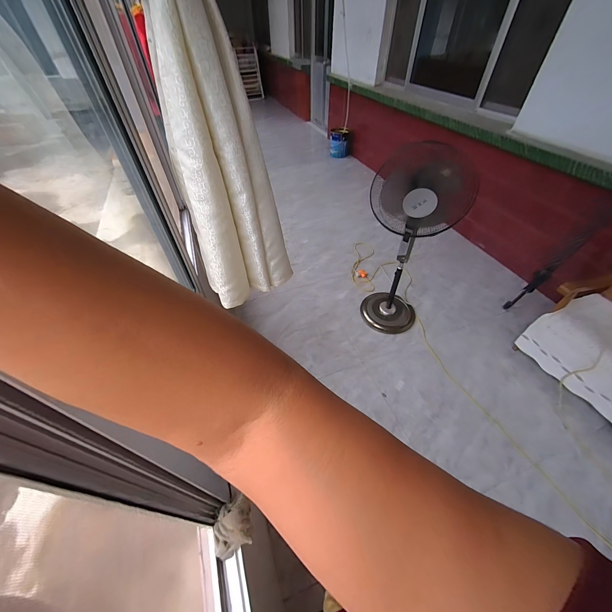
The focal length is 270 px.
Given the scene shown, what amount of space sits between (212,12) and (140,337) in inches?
33.42

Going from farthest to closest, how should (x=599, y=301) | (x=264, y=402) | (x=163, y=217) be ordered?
(x=599, y=301)
(x=163, y=217)
(x=264, y=402)

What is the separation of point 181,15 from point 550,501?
211.6cm

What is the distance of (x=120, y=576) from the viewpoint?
3.705 ft

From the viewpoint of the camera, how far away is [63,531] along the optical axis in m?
1.212

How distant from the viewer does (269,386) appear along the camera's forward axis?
15.4 cm

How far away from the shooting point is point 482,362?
168.4cm

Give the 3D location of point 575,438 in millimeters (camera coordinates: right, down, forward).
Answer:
(1372, 672, 1369)

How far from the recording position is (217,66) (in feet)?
2.107

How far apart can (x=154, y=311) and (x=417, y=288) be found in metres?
2.211

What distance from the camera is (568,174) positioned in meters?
1.835

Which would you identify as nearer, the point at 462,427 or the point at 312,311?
the point at 462,427

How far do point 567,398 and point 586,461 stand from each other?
324 mm

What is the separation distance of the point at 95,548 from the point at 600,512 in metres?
2.273

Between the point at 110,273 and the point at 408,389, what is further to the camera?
the point at 408,389

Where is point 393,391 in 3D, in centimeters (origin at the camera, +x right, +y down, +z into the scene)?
(51.0, 49.8, 156.4)

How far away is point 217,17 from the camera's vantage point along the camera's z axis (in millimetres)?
617

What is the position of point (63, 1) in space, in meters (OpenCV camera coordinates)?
(-0.482, -0.605, 0.534)

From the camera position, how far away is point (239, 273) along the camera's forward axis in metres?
1.054

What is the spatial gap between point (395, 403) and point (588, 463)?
2.961 ft

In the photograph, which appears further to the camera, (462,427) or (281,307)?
(281,307)

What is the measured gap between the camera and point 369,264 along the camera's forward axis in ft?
8.093

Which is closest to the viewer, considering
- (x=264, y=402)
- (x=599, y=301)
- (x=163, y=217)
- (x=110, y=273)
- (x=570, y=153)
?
(x=110, y=273)
